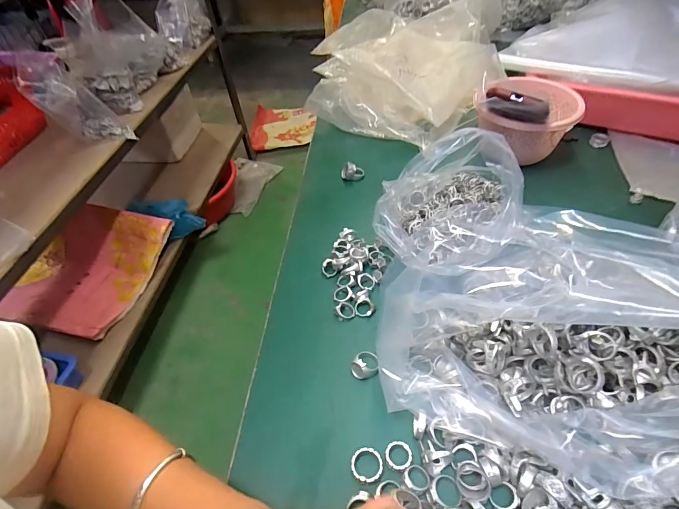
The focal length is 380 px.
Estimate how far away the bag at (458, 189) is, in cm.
43.2
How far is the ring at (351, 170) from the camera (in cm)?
60.4
